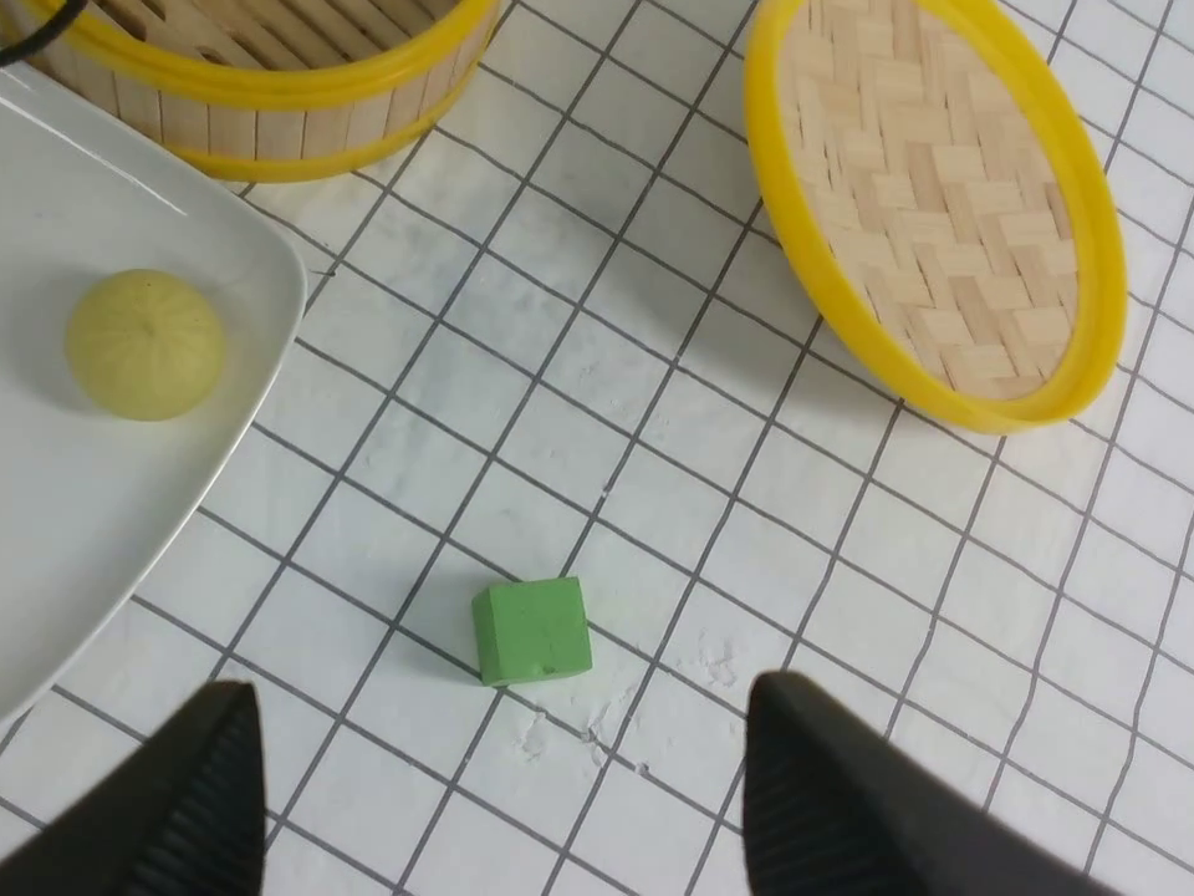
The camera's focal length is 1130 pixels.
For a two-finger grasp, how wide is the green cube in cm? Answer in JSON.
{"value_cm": 4.1}
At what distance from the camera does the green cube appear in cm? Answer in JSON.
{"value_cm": 40.3}
